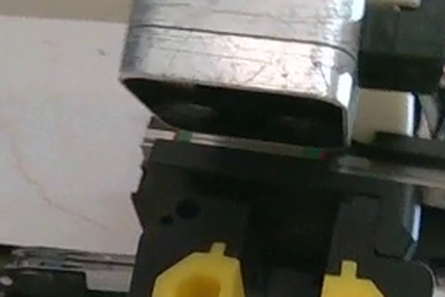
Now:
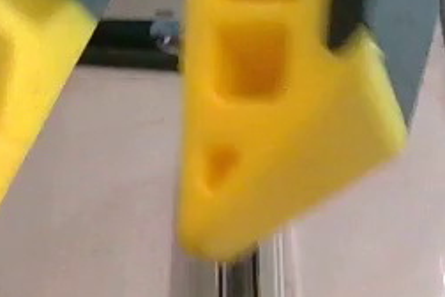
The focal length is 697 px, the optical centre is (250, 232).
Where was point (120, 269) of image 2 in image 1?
out of view
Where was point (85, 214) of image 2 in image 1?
out of view
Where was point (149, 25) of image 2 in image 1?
out of view
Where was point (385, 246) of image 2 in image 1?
out of view
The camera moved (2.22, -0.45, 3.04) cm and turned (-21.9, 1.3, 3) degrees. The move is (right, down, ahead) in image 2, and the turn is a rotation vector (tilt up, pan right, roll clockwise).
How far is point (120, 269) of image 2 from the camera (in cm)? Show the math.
In image 1: out of view, so can't triangulate
Depth ≈ 27.8 cm
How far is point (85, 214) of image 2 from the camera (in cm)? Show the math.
In image 1: out of view, so can't triangulate
Depth ≈ 29.0 cm
